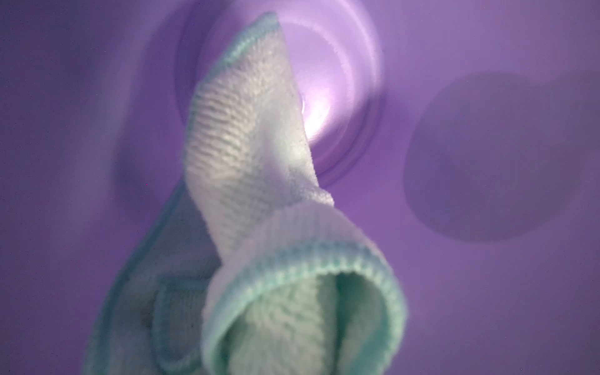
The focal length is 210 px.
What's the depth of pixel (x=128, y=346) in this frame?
6.4 centimeters.
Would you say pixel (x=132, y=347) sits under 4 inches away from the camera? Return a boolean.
True
